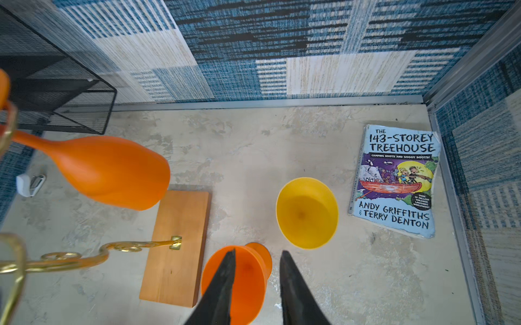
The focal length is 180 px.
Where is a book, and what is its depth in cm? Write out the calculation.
Pixel: (391, 200)
Endpoints: (390, 228), (402, 128)
Size in the image = √((402 − 390)² + (228 − 128)²) = 101 px
True size ≈ 19.5 cm
Distance = focal length × true size / size in the image = 180 × 19.5 / 101 = 34.8 cm
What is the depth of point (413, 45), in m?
0.347
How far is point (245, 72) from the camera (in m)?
0.445
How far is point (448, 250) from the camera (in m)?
0.335
